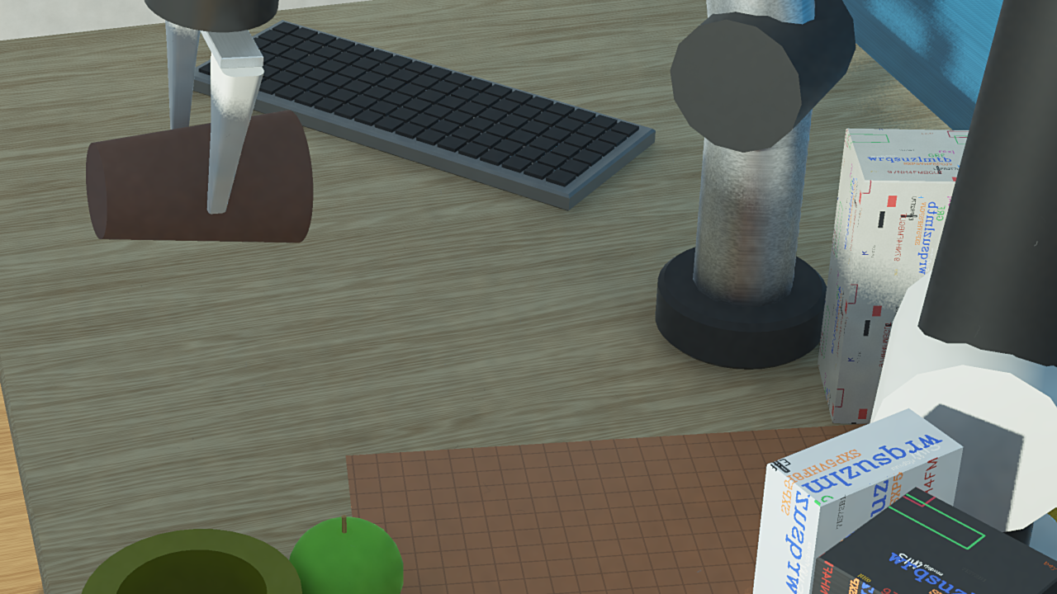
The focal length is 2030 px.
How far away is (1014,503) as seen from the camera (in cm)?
100.8

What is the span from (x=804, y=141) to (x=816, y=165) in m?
0.29

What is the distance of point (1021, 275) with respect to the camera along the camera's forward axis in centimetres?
96.2

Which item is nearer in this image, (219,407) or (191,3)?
(191,3)

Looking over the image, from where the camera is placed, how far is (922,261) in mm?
1188

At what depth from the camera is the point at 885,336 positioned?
3.986 feet

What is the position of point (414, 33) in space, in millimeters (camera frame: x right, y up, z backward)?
(-96, 224, -1724)

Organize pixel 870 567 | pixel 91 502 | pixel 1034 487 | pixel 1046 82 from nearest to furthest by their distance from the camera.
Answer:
1. pixel 870 567
2. pixel 1046 82
3. pixel 1034 487
4. pixel 91 502

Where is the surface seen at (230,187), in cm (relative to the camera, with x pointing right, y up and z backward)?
(-15.6, 5.7, -106.2)

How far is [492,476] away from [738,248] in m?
0.22

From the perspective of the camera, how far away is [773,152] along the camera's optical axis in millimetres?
1238

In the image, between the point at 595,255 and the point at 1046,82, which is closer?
the point at 1046,82

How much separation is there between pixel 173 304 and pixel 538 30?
0.52 meters

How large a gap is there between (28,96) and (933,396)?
0.88 meters

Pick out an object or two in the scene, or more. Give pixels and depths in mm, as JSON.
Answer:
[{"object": "keyboard", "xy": [440, 115], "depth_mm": 1555}]

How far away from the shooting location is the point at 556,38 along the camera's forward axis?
1723 mm

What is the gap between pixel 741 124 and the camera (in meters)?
1.22

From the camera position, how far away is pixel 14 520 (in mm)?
2545
